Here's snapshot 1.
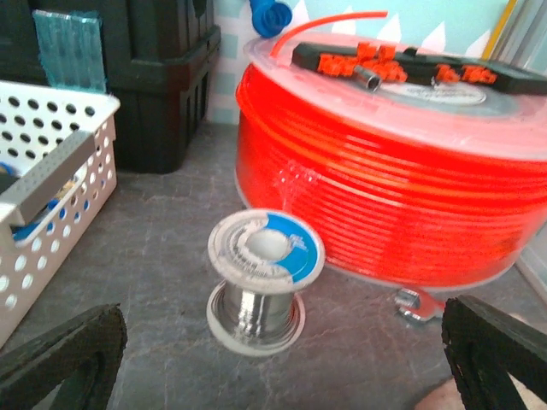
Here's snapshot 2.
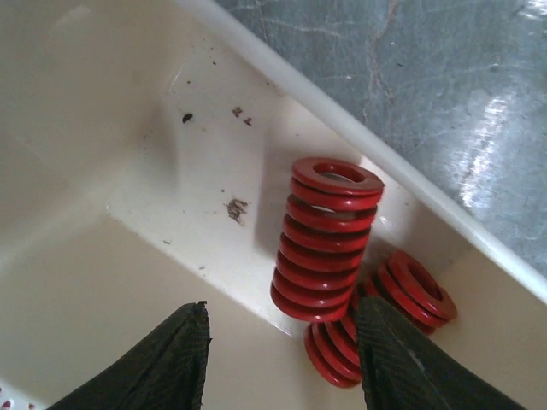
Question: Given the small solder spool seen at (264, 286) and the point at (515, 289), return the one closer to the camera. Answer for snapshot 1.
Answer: It's the small solder spool seen at (264, 286).

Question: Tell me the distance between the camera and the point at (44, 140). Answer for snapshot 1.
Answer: The depth is 28.2cm.

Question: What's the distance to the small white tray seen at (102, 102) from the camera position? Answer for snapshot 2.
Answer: Approximately 9.5cm.

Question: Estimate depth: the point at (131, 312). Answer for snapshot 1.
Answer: Around 20.5cm.

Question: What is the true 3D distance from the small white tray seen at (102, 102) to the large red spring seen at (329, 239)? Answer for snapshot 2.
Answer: Somewhere around 7.8cm.

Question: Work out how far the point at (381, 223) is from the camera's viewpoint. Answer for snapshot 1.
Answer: It's about 22.2cm away.

